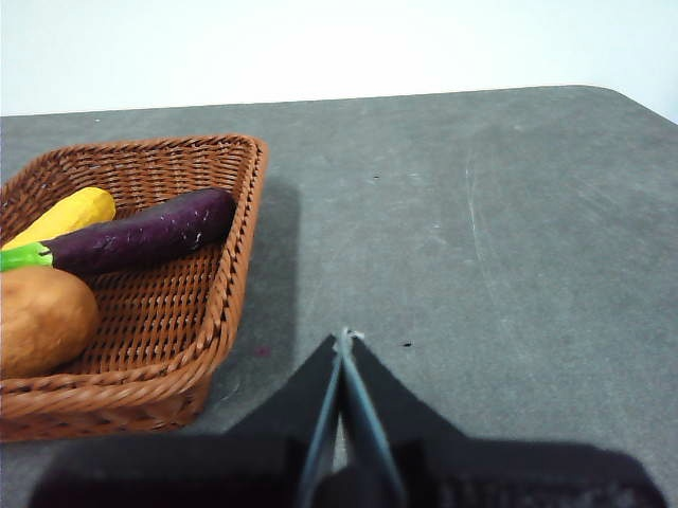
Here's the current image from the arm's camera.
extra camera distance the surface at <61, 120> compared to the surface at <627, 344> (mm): 375
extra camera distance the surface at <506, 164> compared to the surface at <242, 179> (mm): 93
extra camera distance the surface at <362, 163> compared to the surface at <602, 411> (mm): 265
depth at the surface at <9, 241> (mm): 334
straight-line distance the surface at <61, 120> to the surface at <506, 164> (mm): 588
